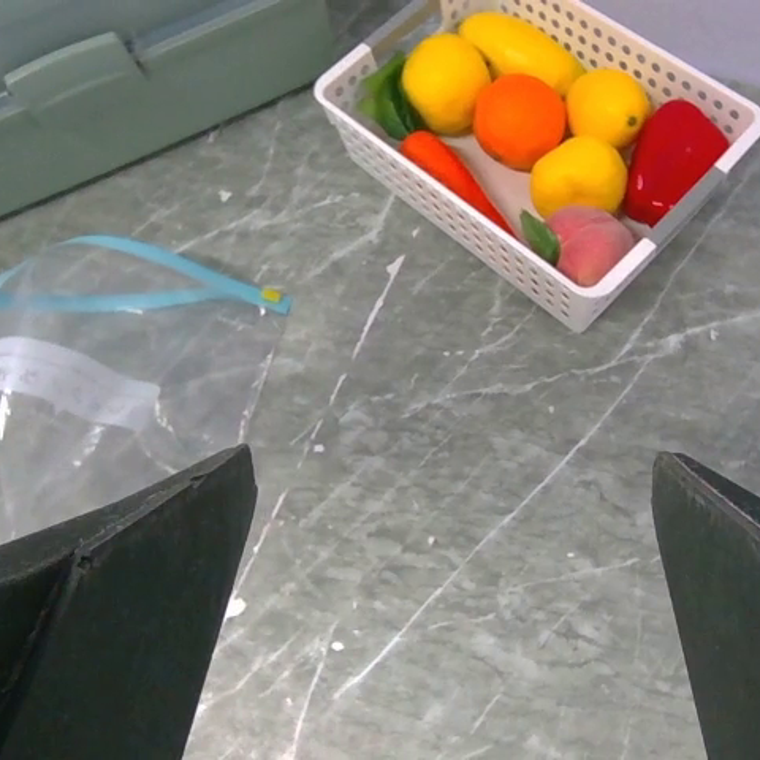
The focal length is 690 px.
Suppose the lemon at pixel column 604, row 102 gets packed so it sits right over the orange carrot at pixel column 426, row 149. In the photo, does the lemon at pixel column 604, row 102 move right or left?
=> left
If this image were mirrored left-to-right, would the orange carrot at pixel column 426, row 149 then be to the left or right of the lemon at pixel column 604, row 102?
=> right
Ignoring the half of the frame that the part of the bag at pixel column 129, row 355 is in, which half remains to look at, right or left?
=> right
